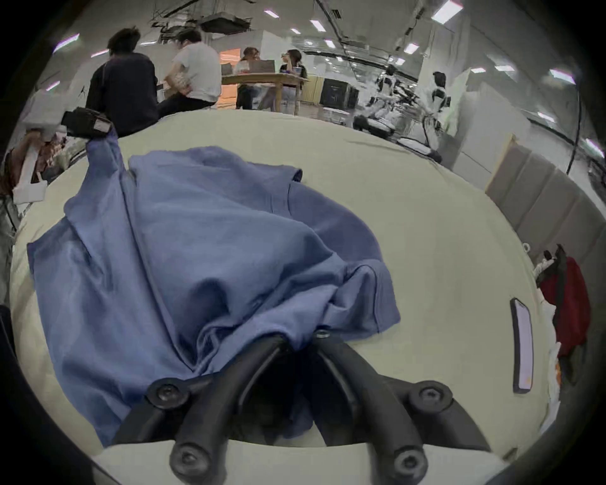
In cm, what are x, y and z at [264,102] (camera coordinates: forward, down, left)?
(175.3, -174.2, 47.9)

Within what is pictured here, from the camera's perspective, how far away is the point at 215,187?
182mm

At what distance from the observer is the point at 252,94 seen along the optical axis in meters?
1.820

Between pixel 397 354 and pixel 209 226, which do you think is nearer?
pixel 397 354

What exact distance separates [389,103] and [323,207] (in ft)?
11.575

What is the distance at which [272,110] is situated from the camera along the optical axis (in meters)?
1.859

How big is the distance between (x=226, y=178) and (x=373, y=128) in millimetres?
3342

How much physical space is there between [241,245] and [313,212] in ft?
0.260

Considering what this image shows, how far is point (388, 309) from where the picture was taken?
0.119 metres

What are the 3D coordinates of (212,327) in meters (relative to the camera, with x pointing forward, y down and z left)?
(0.099, 0.055, 0.059)

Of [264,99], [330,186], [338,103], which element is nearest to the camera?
[330,186]

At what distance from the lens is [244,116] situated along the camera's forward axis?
22.63 inches

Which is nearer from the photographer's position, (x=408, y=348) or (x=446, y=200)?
(x=408, y=348)

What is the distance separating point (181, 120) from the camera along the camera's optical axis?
554 mm

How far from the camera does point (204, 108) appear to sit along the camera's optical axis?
3.715ft

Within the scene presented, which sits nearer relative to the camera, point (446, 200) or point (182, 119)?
point (446, 200)

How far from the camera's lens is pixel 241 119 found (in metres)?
0.521

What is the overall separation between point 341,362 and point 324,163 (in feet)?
1.008

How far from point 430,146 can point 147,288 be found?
296.0 centimetres

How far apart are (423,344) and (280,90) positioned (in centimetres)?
182.5

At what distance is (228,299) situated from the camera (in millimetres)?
107

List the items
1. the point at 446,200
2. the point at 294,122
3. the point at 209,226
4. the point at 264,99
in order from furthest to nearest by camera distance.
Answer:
the point at 264,99
the point at 294,122
the point at 446,200
the point at 209,226

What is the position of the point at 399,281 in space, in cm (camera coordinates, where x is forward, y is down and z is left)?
(14.8, 3.5, -8.9)
